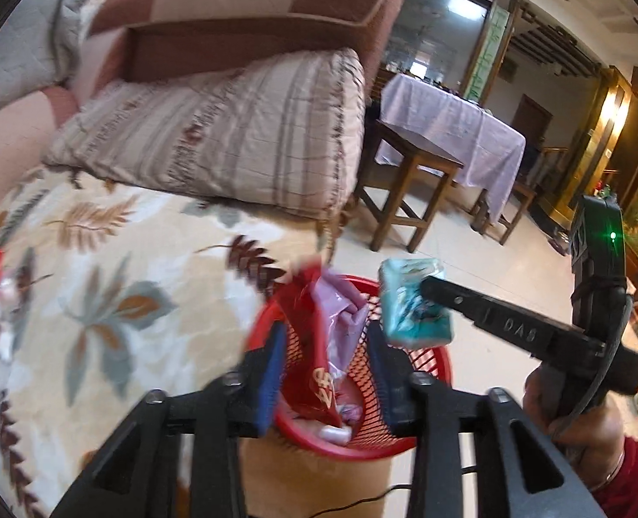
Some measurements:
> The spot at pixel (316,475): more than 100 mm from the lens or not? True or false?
True.
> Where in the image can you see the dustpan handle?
The camera can't see the dustpan handle from here.
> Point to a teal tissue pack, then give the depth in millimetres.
(410,313), 190 mm
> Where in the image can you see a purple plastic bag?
(341,313)
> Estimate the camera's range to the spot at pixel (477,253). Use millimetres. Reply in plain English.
The depth is 1416 mm.
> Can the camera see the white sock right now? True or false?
False.
